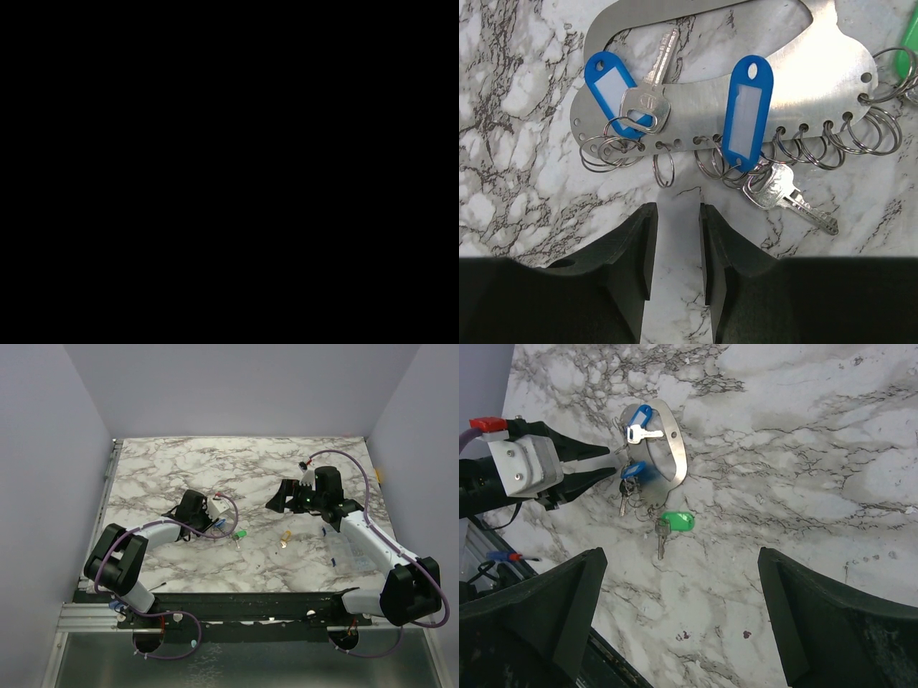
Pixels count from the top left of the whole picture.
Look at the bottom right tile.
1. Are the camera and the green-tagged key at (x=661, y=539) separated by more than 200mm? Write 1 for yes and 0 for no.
1
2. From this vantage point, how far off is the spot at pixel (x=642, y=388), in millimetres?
376mm
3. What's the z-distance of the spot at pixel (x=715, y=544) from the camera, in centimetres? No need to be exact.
31cm
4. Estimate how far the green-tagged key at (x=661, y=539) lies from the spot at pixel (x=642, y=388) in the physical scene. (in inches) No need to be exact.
8in
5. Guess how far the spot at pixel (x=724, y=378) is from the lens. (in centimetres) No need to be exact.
31cm
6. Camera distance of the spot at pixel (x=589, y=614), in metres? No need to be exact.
0.13m
